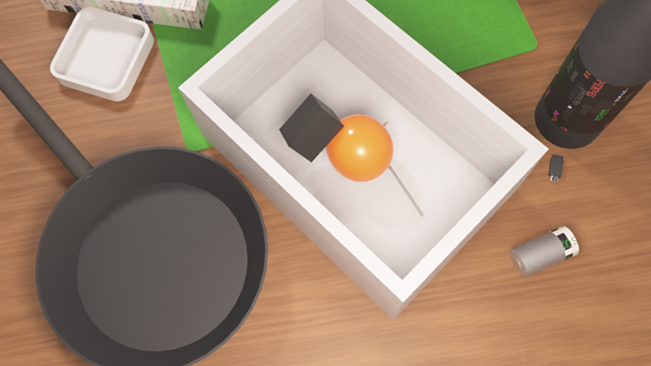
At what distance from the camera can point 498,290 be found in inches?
27.35

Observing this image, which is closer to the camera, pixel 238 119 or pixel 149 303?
pixel 149 303

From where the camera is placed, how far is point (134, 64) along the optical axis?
30.40 inches

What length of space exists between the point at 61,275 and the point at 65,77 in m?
0.236

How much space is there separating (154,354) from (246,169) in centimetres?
21.3

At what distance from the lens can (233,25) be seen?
2.653 ft

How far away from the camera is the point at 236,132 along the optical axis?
63.0 centimetres

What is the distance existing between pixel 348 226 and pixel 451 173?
130mm

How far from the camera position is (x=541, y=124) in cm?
74.0

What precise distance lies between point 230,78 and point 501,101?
315mm

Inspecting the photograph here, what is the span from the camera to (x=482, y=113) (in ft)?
2.076

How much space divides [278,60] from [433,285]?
0.989 feet

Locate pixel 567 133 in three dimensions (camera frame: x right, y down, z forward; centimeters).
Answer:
(26.2, -5.3, 71.3)

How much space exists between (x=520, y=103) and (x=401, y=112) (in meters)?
0.140

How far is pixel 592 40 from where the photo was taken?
587 millimetres

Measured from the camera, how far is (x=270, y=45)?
70.0cm

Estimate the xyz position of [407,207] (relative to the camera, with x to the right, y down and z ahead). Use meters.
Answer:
(0.090, 0.027, 0.722)

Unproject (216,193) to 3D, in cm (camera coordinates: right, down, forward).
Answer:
(-12.2, 1.1, 72.9)

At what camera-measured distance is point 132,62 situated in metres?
0.772
